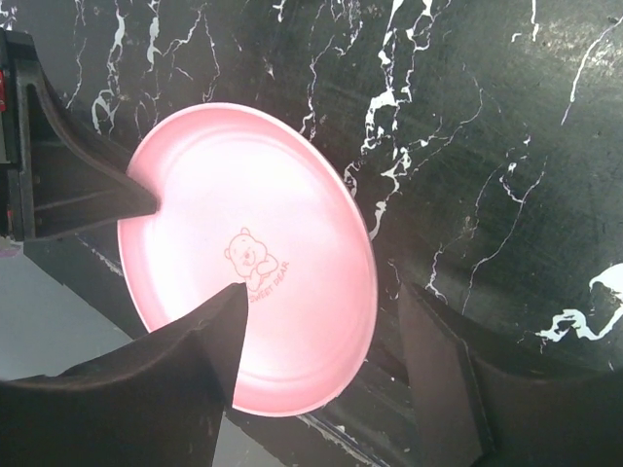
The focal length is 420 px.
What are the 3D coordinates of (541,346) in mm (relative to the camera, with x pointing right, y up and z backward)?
(117, -58, -208)

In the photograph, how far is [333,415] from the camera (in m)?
0.283

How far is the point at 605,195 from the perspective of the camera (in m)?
0.181

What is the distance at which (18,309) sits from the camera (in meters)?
0.460

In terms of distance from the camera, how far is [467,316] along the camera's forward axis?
0.732ft

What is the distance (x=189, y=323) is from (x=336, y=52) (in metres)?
0.179

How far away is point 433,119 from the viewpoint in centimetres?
21.1

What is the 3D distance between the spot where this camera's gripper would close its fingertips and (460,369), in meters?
0.076

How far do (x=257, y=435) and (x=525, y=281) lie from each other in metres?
0.228

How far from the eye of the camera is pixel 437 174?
21.6 centimetres

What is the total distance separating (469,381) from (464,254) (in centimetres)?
15.1

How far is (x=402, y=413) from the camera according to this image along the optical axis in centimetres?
25.8

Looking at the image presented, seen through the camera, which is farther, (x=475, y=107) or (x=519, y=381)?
(x=475, y=107)

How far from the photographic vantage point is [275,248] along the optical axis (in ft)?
0.891

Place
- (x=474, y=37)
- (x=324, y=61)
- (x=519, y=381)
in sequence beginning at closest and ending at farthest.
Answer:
(x=519, y=381)
(x=474, y=37)
(x=324, y=61)

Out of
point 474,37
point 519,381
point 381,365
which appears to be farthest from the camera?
point 381,365

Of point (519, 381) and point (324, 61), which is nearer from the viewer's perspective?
point (519, 381)

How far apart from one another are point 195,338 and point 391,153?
162mm

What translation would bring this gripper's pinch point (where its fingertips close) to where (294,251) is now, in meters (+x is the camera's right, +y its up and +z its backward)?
(-0.009, 0.008, -0.115)

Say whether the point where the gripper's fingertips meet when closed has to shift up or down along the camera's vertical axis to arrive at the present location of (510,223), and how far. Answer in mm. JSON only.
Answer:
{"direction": "up", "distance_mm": 24}

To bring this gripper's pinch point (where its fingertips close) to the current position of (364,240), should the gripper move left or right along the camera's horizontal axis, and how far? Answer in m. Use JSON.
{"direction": "right", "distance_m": 0.030}

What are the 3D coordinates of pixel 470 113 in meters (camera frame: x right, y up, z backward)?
(0.077, 0.058, -0.202)

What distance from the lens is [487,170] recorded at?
8.00 inches

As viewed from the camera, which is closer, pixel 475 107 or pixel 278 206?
pixel 475 107

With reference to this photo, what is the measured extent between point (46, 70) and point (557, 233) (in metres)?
0.391

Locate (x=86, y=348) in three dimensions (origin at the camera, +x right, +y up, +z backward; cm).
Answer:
(-21.7, -11.1, -41.1)
